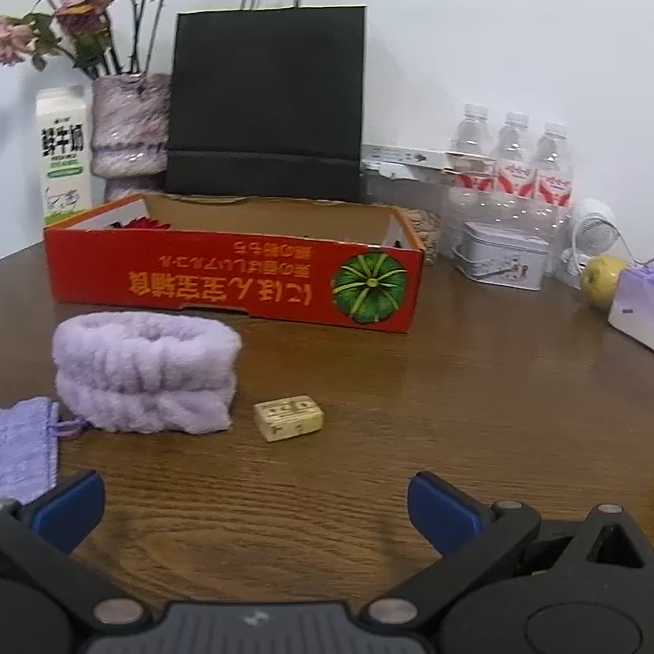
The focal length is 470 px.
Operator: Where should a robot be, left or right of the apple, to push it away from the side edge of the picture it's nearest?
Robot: Right.
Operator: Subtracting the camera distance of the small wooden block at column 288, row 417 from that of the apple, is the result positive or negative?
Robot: Positive.
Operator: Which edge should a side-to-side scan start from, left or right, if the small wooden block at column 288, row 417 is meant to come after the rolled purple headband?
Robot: Left.
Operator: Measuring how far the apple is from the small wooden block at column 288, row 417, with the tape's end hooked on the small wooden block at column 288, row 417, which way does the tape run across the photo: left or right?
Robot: Right.
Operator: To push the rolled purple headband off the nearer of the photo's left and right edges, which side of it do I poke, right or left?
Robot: Right.
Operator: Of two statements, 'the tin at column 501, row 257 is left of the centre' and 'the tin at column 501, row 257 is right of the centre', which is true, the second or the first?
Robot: The second.
